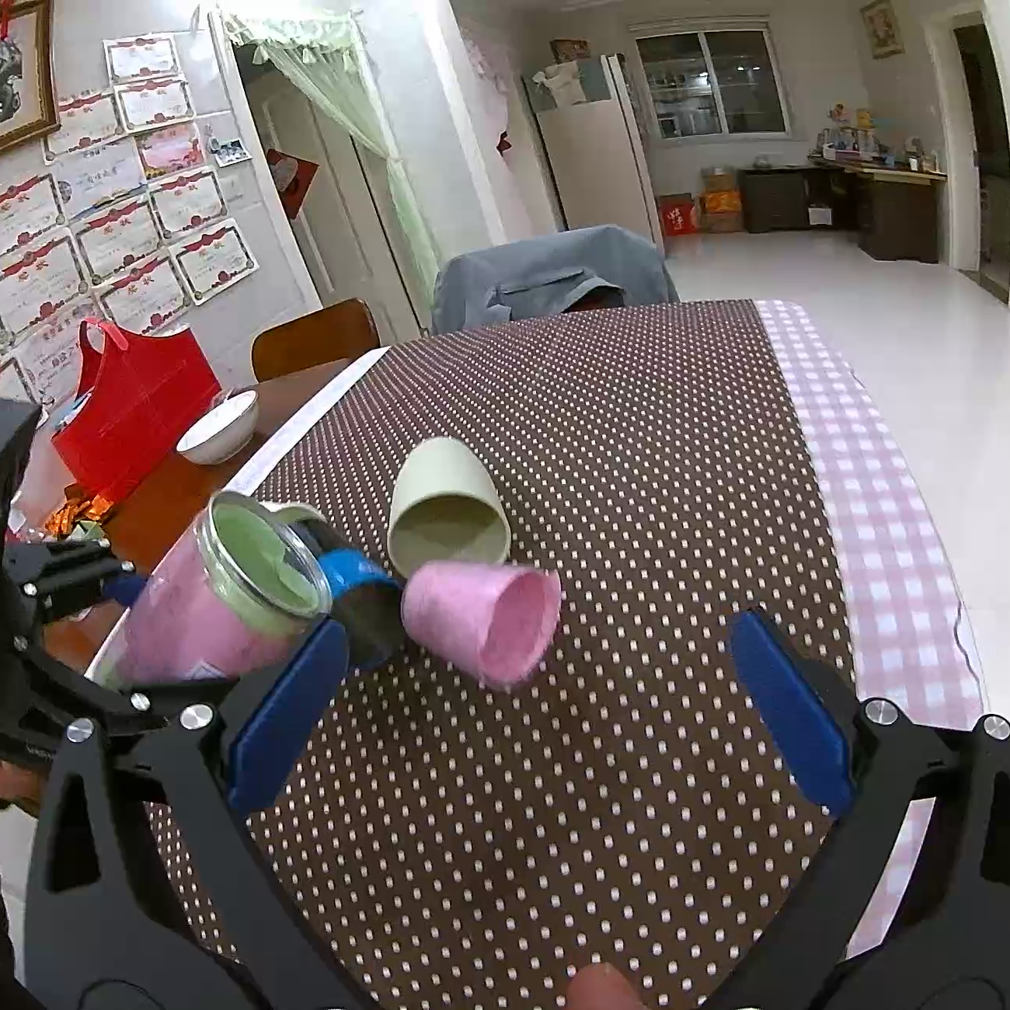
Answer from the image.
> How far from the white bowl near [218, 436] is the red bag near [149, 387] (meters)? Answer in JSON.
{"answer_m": 0.395}
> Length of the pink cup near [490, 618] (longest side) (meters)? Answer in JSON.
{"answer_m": 0.086}
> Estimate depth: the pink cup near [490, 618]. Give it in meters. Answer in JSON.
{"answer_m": 0.226}
